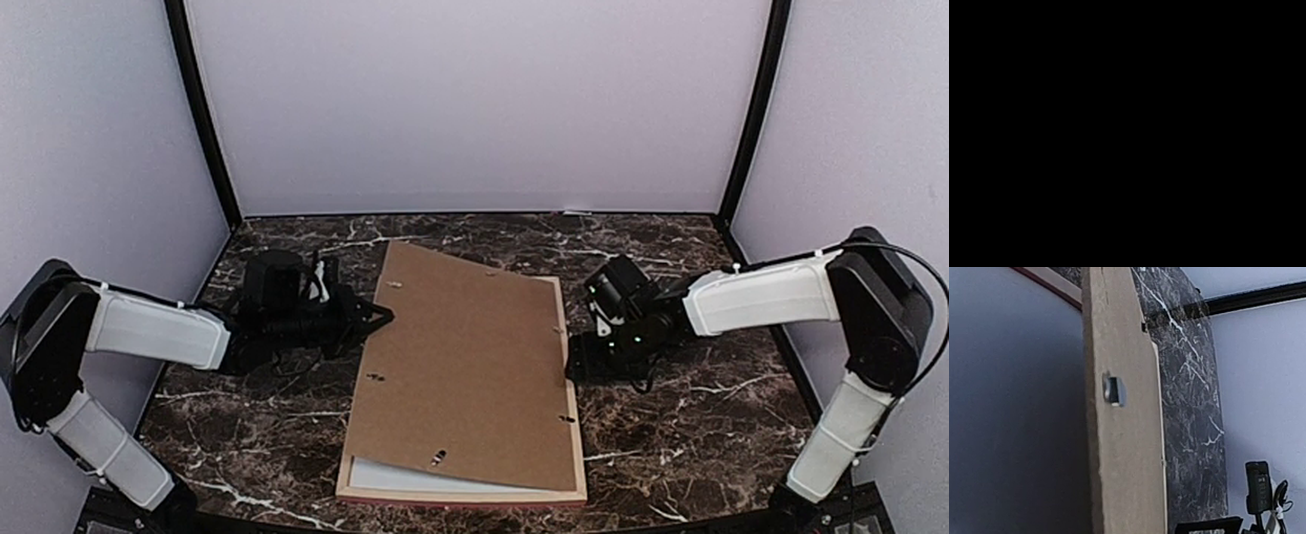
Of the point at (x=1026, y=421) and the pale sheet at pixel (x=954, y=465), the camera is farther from the point at (x=1026, y=421).
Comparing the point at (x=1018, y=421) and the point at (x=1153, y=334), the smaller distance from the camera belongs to the point at (x=1018, y=421).
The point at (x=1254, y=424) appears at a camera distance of 79 cm.
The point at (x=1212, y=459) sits 64 cm from the camera.
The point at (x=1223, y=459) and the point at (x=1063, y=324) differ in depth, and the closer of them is the point at (x=1063, y=324).
